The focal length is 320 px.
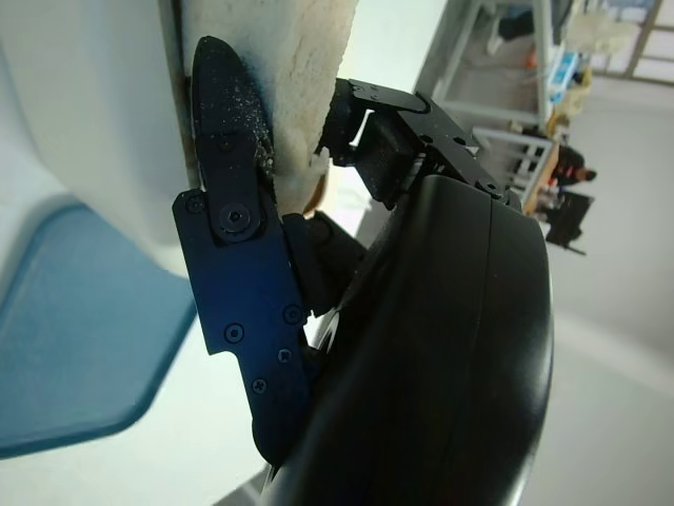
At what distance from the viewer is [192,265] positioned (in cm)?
7.4

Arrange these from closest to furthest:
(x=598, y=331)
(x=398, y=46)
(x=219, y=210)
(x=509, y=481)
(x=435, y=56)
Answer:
1. (x=509, y=481)
2. (x=219, y=210)
3. (x=398, y=46)
4. (x=435, y=56)
5. (x=598, y=331)

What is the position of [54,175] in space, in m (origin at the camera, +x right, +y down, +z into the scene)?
(-0.192, -0.051, 0.221)

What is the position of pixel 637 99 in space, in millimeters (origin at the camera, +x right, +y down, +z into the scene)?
(3330, -1578, 3260)

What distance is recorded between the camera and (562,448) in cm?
256.2

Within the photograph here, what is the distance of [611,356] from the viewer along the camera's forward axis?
105.74 inches

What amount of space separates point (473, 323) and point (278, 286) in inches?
1.66

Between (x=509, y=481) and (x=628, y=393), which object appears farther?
(x=628, y=393)

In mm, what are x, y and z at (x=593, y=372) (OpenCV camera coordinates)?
(2309, 1078, 2684)

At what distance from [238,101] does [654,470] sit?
3.76m

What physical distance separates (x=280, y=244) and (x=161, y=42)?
8.4cm

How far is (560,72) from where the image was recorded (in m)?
1.32

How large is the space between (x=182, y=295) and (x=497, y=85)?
288.1 centimetres

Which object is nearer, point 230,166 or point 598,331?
point 230,166

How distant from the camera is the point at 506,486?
5.3 centimetres

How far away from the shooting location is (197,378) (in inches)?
16.81

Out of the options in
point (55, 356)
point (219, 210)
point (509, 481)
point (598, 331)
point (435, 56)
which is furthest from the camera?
point (598, 331)

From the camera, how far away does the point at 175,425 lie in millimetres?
430

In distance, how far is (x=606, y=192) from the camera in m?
3.18

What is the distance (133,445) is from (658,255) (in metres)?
4.12

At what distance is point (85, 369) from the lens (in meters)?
0.31

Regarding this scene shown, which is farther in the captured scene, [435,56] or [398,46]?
[435,56]

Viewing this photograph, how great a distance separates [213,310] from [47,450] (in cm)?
39.9
